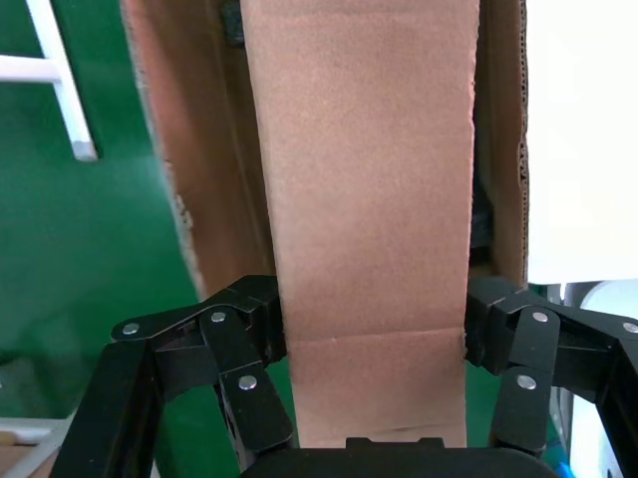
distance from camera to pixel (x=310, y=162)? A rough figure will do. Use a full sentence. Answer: Pixel (x=310, y=162) lies at roughly 11 cm from the camera.
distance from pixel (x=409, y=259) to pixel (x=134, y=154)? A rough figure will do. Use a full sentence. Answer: Taking depth into account, pixel (x=409, y=259) and pixel (x=134, y=154) are 128 cm apart.
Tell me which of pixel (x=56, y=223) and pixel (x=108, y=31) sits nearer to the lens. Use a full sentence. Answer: Checking pixel (x=56, y=223) against pixel (x=108, y=31), the one with less depth is pixel (x=108, y=31).
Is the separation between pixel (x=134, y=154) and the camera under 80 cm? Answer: no
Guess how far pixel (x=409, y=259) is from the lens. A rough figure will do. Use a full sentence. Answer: In this image, the depth of pixel (x=409, y=259) is roughly 12 cm.
